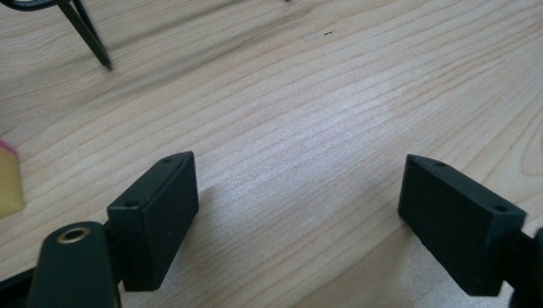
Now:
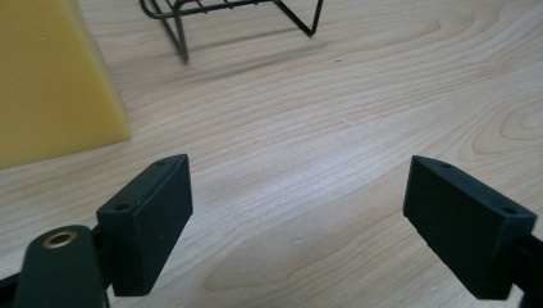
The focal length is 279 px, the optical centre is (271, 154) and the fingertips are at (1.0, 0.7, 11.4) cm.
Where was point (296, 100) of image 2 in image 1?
[271, 106]
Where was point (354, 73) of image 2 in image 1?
[353, 50]
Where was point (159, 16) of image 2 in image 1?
[30, 5]
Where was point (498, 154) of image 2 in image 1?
out of view
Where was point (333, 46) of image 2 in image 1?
[321, 11]
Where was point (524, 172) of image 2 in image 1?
out of view
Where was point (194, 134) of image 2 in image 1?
[120, 185]
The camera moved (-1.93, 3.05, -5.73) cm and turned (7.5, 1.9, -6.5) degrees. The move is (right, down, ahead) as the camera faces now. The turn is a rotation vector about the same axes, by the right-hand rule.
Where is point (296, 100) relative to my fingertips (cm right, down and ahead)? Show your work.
In image 1: (271, 106)
Lens distortion: small
With the camera's turn undone = (271, 106) rotated by (-7.5, -1.9, 6.5) degrees = (265, 143)
Parallax in y = 143 - 100 = 43 px
Pixels from centre = 143 - 154 = -11 px
Depth = (focal length × move down - pixels from centre × move ahead) / parallax = (279 × 3.05 - (-11) × (-5.73)) / 43 = (850.95 - 63.03) / 43 = 787.92 / 43 = 18.3 cm
Right of the camera = (x - centre x) × depth / focal length = (296 - 271) × 18.3 / 279 = 1.6 cm
Down from the camera = (y - centre y) × depth / focal length = (100 - 154) × 18.3 / 279 = -3.5 cm
From the fingertips = (right, down, depth) - fingertips = (1.6, -3.5, 18.3) - (1.0, 0.7, 11.4) = (0.6, -4.2, 6.9) cm
Between the fingers? no
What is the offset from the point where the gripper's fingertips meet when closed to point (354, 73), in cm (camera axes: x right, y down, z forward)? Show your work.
In image 1: (353, 50)
Lens distortion: small
With the camera's turn undone = (353, 50) rotated by (-7.5, -1.9, 6.5) degrees = (349, 99)
Parallax in y = 99 - 73 = 26 px
Pixels from centre = 99 - 154 = -55 px
Depth = (focal length × move down - pixels from centre × move ahead) / parallax = (279 × 3.05 - (-55) × (-5.73)) / 26 = (850.95 - 315.15) / 26 = 535.8 / 26 = 20.6 cm
Right of the camera = (x - centre x) × depth / focal length = (354 - 271) × 20.6 / 279 = 6.1 cm
Down from the camera = (y - centre y) × depth / focal length = (73 - 154) × 20.6 / 279 = -6.0 cm
From the fingertips = (right, down, depth) - fingertips = (6.1, -6.0, 20.6) - (1.0, 0.7, 11.4) = (5.1, -6.7, 9.2) cm
Between the fingers? no
